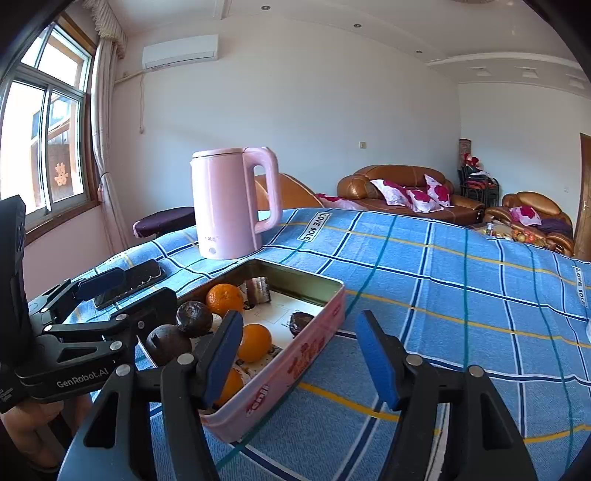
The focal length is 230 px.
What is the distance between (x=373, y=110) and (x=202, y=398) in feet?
10.474

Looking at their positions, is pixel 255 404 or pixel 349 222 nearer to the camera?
pixel 255 404

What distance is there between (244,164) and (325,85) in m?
2.504

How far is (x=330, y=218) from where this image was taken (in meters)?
0.486

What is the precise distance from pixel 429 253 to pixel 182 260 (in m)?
0.474

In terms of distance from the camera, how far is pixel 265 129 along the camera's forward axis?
2.080 metres

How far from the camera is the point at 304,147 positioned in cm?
229.7

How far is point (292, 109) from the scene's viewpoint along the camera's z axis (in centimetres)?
209.0

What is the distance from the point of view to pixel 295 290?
11.99 inches

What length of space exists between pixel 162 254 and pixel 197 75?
228.2 cm

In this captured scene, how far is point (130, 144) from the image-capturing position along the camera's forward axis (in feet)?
5.236

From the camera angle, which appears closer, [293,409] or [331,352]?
[293,409]

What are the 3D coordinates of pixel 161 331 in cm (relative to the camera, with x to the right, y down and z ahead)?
(-12.8, 7.1, 17.5)

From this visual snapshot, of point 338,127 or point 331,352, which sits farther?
point 338,127

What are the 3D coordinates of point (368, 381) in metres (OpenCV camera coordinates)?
(0.063, 0.114, 0.175)

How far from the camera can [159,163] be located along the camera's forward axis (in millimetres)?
1809

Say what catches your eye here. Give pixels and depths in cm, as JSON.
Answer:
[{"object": "pink electric kettle", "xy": [231, 203], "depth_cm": 40.4}, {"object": "pink tin", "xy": [313, 333], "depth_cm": 19.4}]

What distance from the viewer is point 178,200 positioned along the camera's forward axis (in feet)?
6.636
